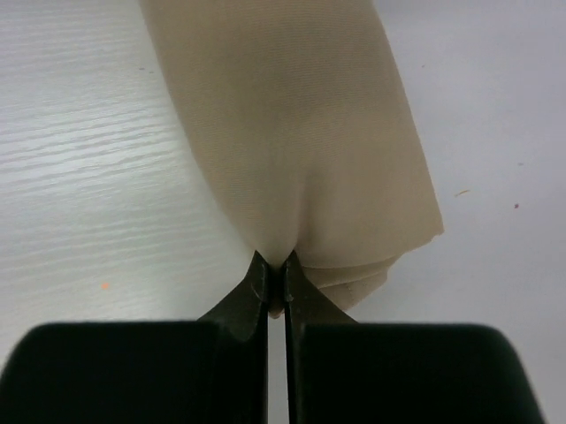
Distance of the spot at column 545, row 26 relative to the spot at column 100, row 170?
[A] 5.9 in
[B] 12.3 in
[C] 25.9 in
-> [B]
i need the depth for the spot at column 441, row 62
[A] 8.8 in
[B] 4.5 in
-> [A]
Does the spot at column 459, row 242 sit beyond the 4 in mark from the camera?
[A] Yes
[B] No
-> [A]
